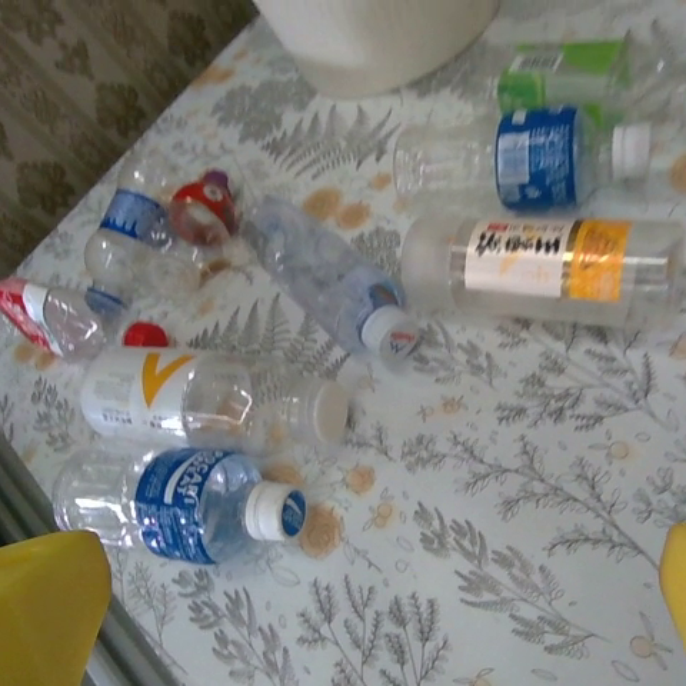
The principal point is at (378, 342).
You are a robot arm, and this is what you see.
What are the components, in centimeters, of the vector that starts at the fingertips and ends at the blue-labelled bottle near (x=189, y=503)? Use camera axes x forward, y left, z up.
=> (20.3, 10.2, -5.0)
